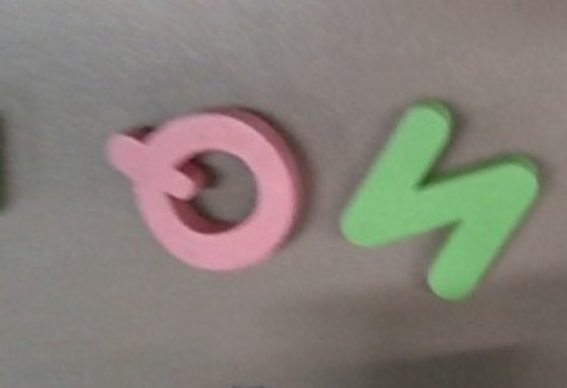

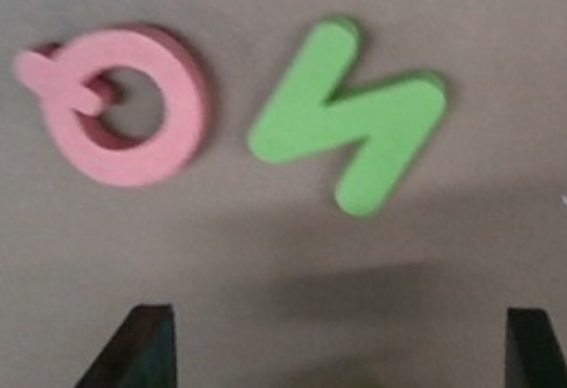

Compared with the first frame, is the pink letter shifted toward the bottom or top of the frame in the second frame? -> Top.
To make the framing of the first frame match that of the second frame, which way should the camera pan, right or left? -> Right.
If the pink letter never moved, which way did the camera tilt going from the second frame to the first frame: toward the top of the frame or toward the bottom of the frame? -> Toward the top of the frame.
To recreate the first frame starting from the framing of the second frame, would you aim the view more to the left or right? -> Left.
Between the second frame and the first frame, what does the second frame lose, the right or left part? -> Left.
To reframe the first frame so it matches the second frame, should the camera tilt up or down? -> Down.
